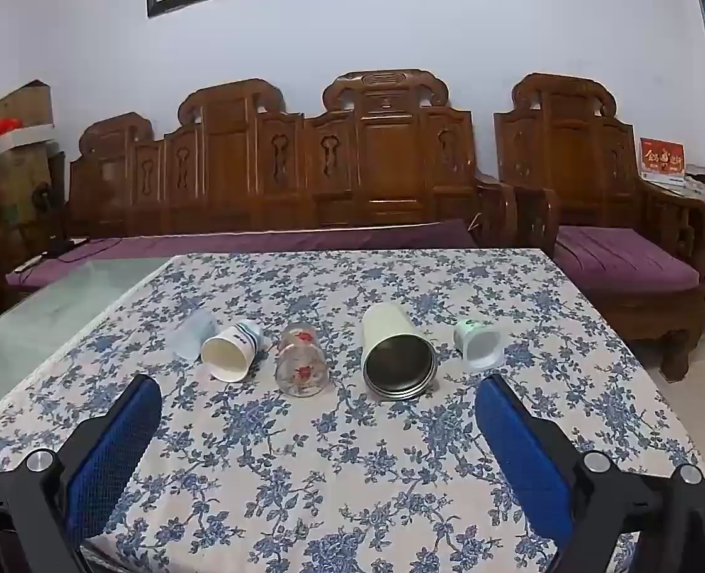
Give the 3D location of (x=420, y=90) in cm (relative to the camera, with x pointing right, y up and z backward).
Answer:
(29.8, 80.7, -144.8)

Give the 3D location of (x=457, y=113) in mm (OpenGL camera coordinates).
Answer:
(445, 704, -1449)

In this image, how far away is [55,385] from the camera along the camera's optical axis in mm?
473

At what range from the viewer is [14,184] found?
4.634ft

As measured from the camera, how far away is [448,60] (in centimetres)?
140.0

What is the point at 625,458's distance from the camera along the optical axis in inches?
12.71

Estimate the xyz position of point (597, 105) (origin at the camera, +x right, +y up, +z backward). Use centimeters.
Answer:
(111.9, 78.3, -134.1)

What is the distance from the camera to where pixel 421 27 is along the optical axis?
135.6 centimetres

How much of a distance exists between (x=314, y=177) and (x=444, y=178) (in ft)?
1.776

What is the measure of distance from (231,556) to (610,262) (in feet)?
3.935

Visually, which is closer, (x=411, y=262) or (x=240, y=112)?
(x=411, y=262)

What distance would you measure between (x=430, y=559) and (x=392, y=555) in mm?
33

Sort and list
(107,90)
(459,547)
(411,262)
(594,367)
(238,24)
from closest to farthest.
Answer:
1. (459,547)
2. (594,367)
3. (411,262)
4. (238,24)
5. (107,90)

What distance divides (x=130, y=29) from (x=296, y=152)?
1193 mm

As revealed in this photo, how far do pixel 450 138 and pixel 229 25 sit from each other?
112.9cm

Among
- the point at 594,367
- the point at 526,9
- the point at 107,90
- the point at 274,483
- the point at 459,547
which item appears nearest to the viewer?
the point at 459,547

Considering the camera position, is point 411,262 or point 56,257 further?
point 56,257

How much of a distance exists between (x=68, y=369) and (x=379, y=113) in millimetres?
1432

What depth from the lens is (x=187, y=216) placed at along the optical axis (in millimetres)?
1672

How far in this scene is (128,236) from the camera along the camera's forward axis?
1733 millimetres

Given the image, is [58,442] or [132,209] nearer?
[58,442]

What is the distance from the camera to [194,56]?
1.495m

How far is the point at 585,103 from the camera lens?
1339mm
